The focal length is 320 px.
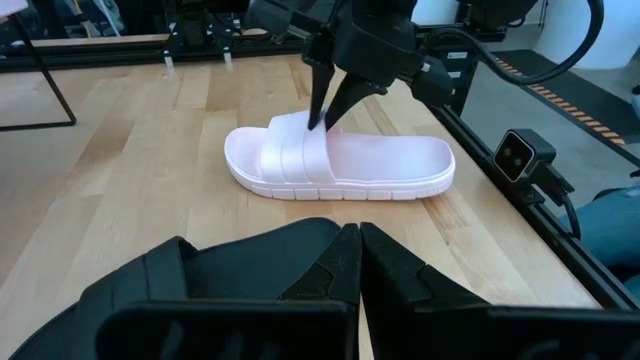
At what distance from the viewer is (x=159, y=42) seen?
668mm

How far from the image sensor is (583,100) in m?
2.381

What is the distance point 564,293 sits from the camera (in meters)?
0.264

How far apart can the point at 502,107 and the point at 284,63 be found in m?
2.167

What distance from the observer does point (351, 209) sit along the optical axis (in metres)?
0.333

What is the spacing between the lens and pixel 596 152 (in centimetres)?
188.6

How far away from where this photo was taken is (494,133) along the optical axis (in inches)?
79.58

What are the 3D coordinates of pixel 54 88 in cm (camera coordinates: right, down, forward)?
(-36.5, -13.0, 43.6)

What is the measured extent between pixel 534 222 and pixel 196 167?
1.213 ft

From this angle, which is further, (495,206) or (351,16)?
(495,206)

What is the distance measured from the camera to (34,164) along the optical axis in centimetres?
38.7

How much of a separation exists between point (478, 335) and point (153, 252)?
0.759 ft

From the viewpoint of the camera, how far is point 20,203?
337 millimetres

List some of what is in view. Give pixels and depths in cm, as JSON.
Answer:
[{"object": "pink slide", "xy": [340, 164], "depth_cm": 34.1}]

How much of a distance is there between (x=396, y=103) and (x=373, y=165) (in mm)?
205

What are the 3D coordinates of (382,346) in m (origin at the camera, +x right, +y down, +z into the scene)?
(0.013, 0.036, 0.071)

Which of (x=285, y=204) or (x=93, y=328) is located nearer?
(x=93, y=328)

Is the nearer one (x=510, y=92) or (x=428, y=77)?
(x=428, y=77)
